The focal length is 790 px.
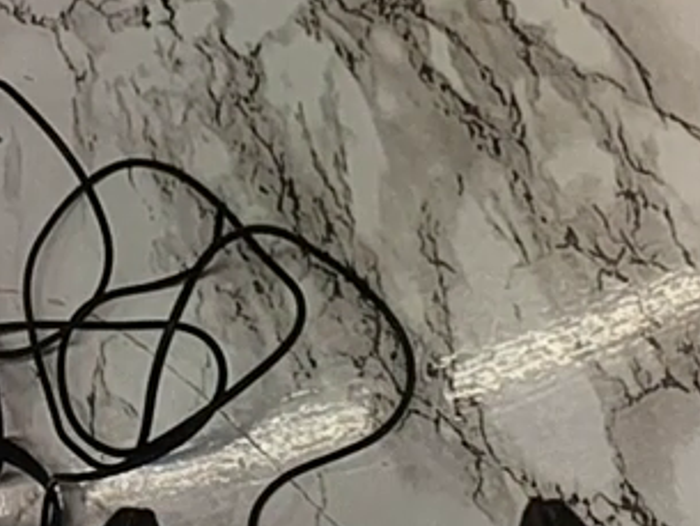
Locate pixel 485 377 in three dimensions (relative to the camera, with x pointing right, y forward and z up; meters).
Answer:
(0.031, 0.179, -0.027)

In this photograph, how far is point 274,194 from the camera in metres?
0.190

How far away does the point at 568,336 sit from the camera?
0.179 m

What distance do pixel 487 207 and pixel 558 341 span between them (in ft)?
0.117

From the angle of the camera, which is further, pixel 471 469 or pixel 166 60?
pixel 166 60

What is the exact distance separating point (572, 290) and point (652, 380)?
0.029 metres

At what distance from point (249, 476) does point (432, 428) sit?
4.3cm

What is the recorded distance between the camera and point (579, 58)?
191 millimetres

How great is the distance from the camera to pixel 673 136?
186 mm

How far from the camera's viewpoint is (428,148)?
0.190m

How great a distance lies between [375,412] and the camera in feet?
0.589

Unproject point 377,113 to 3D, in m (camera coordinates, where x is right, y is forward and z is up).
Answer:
(0.007, 0.192, 0.036)

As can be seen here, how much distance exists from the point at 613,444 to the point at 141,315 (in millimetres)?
115

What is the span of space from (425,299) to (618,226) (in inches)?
1.95

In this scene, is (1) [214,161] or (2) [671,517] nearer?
(2) [671,517]

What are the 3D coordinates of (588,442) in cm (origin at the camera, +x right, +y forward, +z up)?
(5.4, 17.5, -4.2)

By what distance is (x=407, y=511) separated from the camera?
0.175 metres

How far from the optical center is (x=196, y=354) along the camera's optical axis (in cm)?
18.4

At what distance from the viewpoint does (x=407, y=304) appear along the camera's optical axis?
0.183m

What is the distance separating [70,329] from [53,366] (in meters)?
0.013
